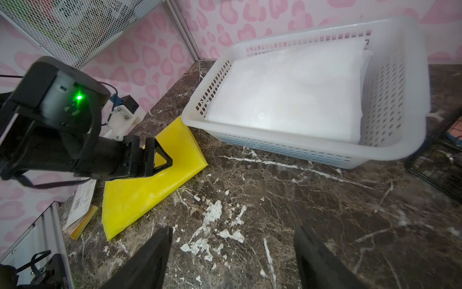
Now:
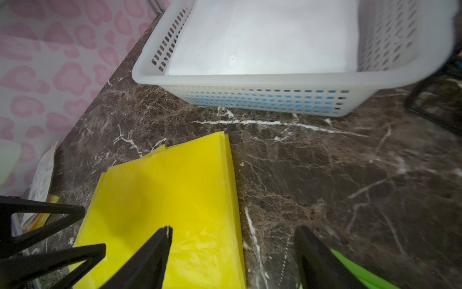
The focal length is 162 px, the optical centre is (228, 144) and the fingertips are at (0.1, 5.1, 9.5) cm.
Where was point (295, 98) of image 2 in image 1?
[311, 154]
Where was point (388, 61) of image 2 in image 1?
[382, 137]
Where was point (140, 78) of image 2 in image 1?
[186, 121]
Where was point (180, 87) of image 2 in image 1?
[217, 133]
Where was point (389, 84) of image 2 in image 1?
[379, 157]
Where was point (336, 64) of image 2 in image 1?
[343, 132]
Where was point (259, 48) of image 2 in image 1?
[282, 110]
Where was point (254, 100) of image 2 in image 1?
[276, 147]
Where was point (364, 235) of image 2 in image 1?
[369, 277]
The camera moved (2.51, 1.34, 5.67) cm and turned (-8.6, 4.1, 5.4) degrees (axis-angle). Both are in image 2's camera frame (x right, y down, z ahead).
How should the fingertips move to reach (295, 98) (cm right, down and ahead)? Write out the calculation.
Match in image 1: (311, 154)
Lens distortion: small, but non-square pixels can throw off triangulation
Depth by eye ≈ 18.8 cm
Right of the camera ≈ 7.7 cm
Down from the camera ≈ -5.0 cm
From the fingertips = (right, down, depth) − fingertips = (7.7, -5.0, 18.8) − (0.1, 5.1, 9.5) = (7.6, -10.1, 9.3) cm
Is that point where the fingertips would close? no
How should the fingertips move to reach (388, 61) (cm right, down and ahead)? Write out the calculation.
Match in image 1: (382, 137)
Lens distortion: small, but non-square pixels can throw off triangulation
Depth by eye ≈ 15.6 cm
Right of the camera ≈ 15.4 cm
Down from the camera ≈ -7.5 cm
From the fingertips = (right, down, depth) − fingertips = (15.4, -7.5, 15.6) − (0.1, 5.1, 9.5) = (15.3, -12.6, 6.1) cm
Is that point where the fingertips would close? no
